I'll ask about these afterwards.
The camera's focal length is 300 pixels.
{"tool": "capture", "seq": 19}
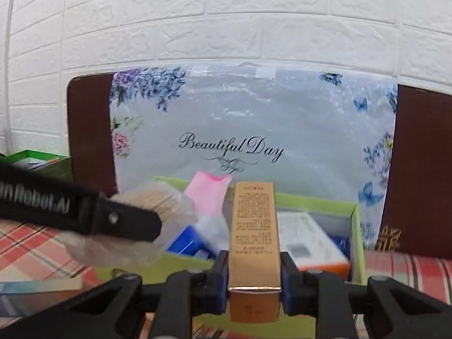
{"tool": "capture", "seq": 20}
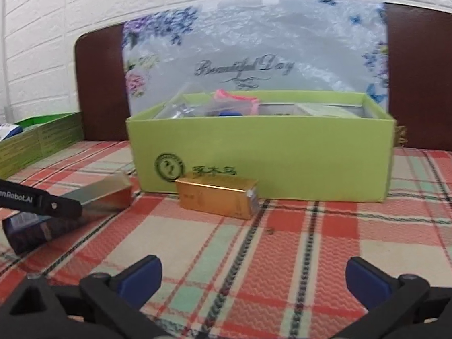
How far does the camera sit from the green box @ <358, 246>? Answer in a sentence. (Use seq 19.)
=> From the lens, the green box @ <358, 246> is about 10.3 inches away.
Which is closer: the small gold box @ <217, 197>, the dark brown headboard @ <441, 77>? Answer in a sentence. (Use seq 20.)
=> From the camera's viewpoint, the closer of the small gold box @ <217, 197> and the dark brown headboard @ <441, 77> is the small gold box.
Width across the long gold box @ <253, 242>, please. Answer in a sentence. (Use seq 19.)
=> The physical width of the long gold box @ <253, 242> comes out to 0.8 inches.
